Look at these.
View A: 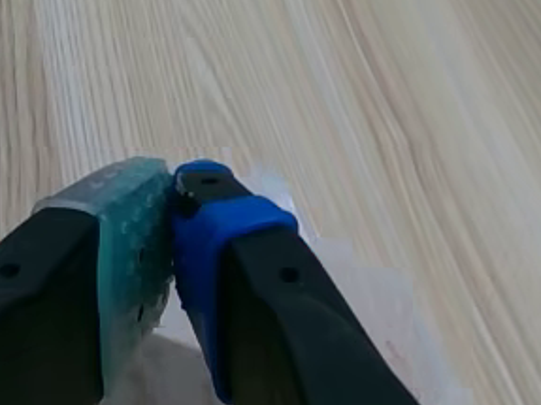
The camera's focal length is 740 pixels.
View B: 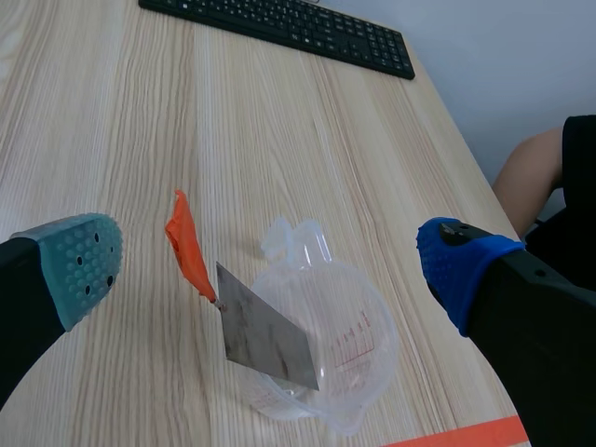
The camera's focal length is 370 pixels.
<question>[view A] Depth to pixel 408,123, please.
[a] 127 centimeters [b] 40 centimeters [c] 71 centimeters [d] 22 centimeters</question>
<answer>[b] 40 centimeters</answer>
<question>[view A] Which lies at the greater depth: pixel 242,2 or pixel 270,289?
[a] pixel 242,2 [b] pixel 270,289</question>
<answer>[a] pixel 242,2</answer>
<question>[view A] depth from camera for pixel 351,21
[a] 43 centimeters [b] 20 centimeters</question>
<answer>[a] 43 centimeters</answer>
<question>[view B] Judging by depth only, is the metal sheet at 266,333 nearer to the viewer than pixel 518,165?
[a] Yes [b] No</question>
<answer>[a] Yes</answer>
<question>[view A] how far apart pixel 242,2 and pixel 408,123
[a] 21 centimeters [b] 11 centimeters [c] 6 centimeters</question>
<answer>[b] 11 centimeters</answer>
